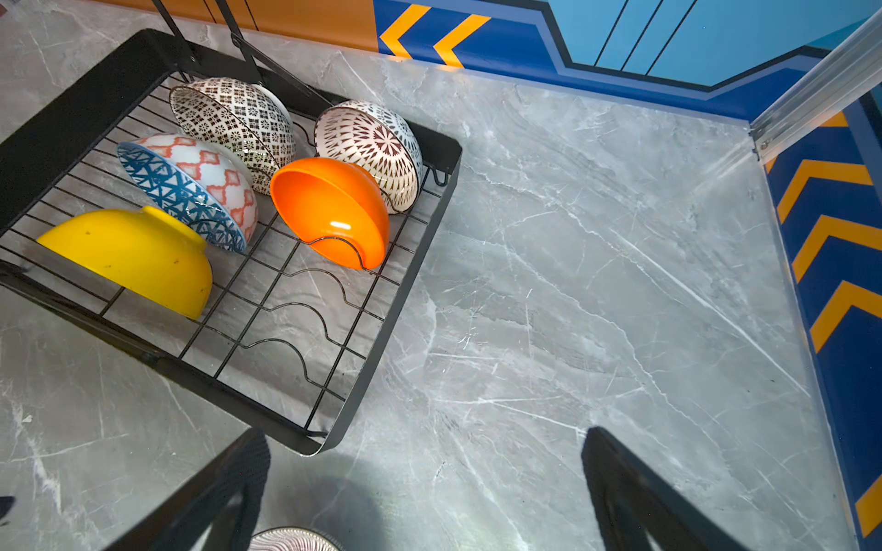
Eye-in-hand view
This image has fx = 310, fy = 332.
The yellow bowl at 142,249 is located 10.3 inches from the end effector's fingertips.
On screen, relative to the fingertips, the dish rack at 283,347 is higher.
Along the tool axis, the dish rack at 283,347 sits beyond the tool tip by 6.9 inches.
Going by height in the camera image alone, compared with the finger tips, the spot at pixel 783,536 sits lower.
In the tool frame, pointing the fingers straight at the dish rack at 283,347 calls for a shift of 5.8 inches left and 4.4 inches down.
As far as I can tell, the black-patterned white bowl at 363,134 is 10.7 inches from the camera.
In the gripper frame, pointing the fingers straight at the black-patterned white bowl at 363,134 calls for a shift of 2.5 inches left and 2.6 inches up.
